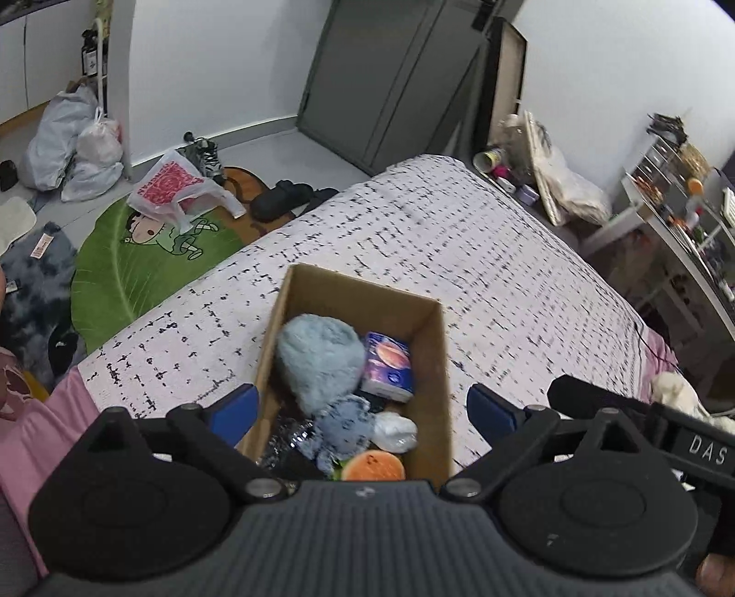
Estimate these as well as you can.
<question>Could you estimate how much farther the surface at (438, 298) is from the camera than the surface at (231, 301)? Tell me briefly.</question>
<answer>About 4.4 in further away.</answer>
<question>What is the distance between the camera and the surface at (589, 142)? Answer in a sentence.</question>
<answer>It's roughly 35.5 in from the lens.</answer>
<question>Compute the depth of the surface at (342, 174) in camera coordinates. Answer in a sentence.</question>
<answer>It's roughly 58.0 in from the lens.</answer>
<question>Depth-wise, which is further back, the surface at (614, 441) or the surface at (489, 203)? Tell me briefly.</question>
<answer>The surface at (489, 203).</answer>
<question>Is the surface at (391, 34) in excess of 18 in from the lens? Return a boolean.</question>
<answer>True</answer>
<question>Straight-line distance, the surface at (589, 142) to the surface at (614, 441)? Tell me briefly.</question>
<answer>Roughly 49.4 in in a straight line.</answer>
